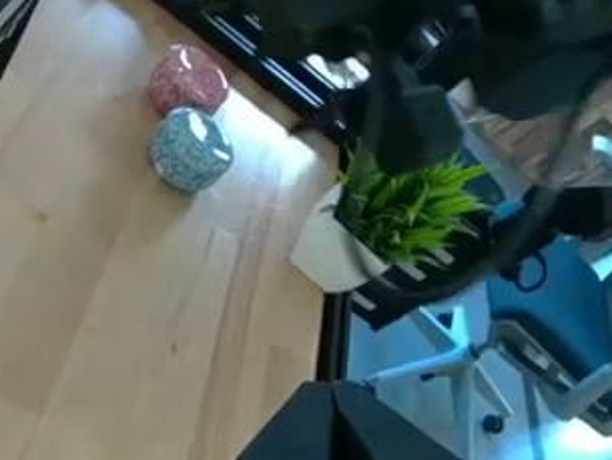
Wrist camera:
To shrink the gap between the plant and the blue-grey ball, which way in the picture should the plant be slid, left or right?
left
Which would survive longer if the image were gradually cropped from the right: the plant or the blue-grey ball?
the blue-grey ball
